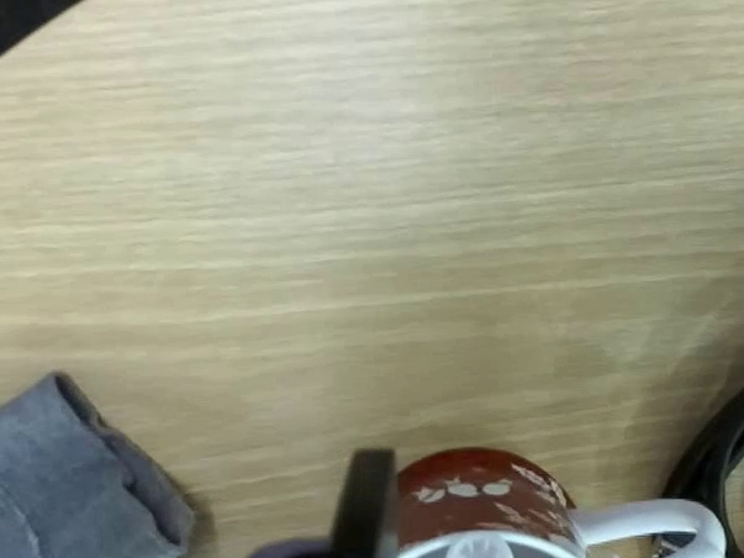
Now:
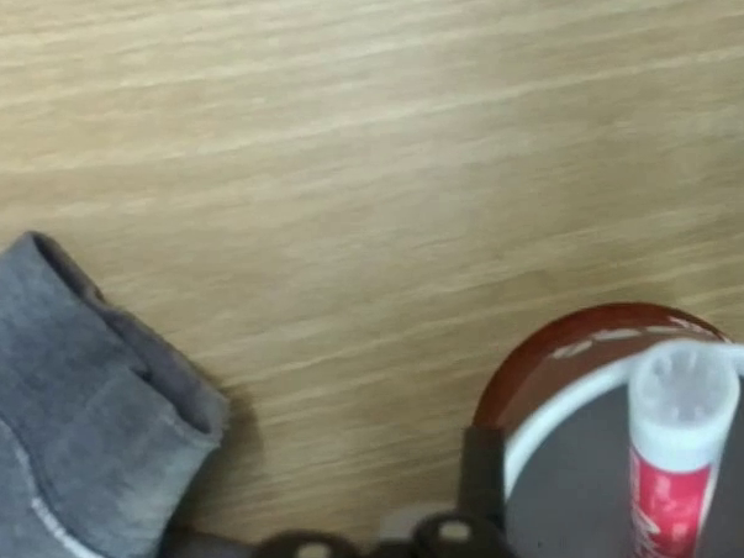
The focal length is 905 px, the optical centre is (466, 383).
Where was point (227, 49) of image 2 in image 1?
[212, 249]
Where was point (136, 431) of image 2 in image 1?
[124, 535]
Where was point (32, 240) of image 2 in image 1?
[54, 380]
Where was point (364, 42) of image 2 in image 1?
[315, 252]
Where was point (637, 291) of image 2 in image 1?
[503, 446]
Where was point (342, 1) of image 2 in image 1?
[301, 222]
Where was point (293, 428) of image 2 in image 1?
[241, 526]
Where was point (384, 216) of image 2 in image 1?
[320, 377]
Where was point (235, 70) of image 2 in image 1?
[217, 264]
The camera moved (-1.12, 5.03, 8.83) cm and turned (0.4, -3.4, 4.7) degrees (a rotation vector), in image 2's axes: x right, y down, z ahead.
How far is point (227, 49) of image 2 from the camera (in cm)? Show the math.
Same point in image 1: (212, 249)
Lens distortion: small
With the camera's turn undone = (212, 249) rotated by (-0.4, 3.4, -4.7) degrees = (260, 276)
Disparity in y = 276 - 49 = 227 px
Pixels from centre = 276 - 383 = -107 px
Depth = (focal length · move down - pixels from centre · move ahead) / disparity = (905 · 5.03 - (-107) · 8.83) / 227 = (4552.15 - (-944.81)) / 227 = 5496.96 / 227 = 24.2 cm
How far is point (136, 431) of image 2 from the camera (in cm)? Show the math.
Same point in image 1: (124, 535)
Lens distortion: small
With the camera's turn undone = (124, 535) rotated by (-0.4, 3.4, -4.7) degrees = (197, 563)
Disparity in y = 563 - 431 = 132 px
Pixels from centre = 563 - 383 = 180 px
Depth = (focal length · move down - pixels from centre · move ahead) / disparity = (905 · 5.03 - 180 · 8.83) / 132 = (4552.15 - 1589.4) / 132 = 2962.75 / 132 = 22.4 cm
